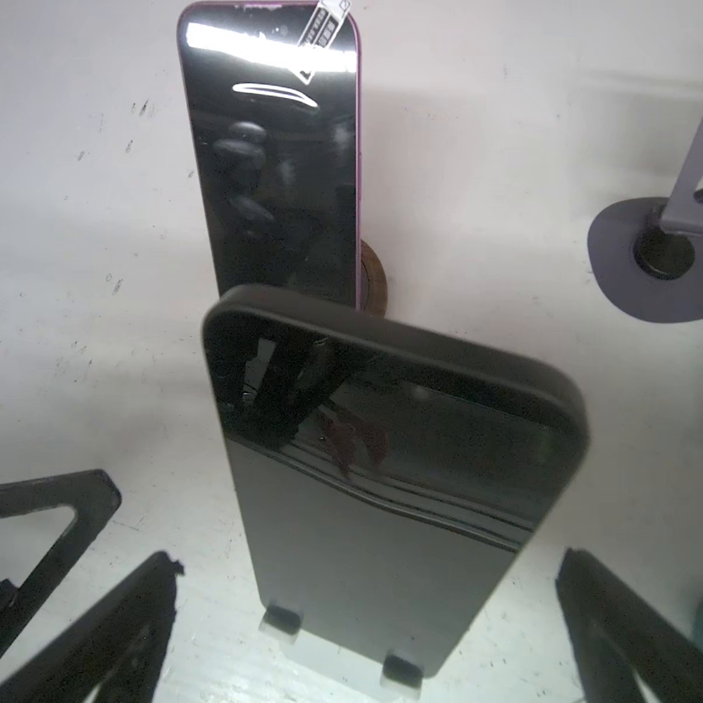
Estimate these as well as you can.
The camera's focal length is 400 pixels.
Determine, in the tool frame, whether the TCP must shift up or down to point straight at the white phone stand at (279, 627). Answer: Go down.
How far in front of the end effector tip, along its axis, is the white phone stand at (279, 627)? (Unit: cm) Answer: 3.1 cm or so.
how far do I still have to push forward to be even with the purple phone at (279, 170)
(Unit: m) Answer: Approx. 0.118 m.
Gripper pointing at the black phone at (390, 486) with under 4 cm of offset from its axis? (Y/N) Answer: Y.
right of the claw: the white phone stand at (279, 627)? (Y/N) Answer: N.
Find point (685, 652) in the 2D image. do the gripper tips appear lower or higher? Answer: The gripper tips are higher in the 2D image.
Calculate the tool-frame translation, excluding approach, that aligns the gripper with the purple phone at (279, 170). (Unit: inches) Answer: Shift 1.6 in left and 3.0 in up.
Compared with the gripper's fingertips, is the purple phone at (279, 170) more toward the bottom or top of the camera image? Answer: The purple phone at (279, 170) is nearer the top of the camera image than the gripper's fingertips.
